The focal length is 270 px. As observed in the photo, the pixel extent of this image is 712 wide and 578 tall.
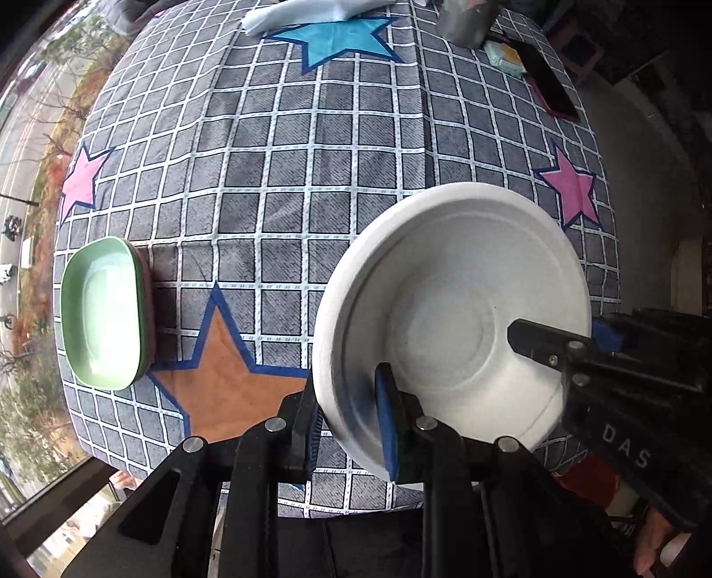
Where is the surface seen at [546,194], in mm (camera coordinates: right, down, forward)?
(210, -118, 221)

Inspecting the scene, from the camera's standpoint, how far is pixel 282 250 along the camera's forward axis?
0.707 ft

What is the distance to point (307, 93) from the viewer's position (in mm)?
205

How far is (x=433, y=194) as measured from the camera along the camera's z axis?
0.091 meters

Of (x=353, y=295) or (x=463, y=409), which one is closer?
(x=353, y=295)

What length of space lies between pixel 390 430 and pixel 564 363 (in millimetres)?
80

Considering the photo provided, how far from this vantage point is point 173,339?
0.217 meters

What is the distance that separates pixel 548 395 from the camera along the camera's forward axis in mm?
111

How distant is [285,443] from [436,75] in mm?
337

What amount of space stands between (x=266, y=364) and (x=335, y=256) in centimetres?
10.7

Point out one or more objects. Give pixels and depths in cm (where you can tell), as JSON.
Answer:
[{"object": "small packet", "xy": [503, 55]}, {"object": "metal cup", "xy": [467, 22]}, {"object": "grey checked cloth", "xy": [285, 177], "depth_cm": 21.3}, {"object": "pale folded cloth", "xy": [302, 11]}, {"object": "white plate", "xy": [458, 329], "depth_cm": 13.7}, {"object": "dark phone-like slab", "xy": [550, 84]}]

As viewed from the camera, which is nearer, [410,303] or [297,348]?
[410,303]

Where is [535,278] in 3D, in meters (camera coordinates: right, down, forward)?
(0.093, -0.013, 0.115)

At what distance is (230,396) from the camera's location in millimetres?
223

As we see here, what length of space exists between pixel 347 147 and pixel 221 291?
0.544 feet

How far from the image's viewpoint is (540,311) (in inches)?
4.70

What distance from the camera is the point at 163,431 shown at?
0.222m
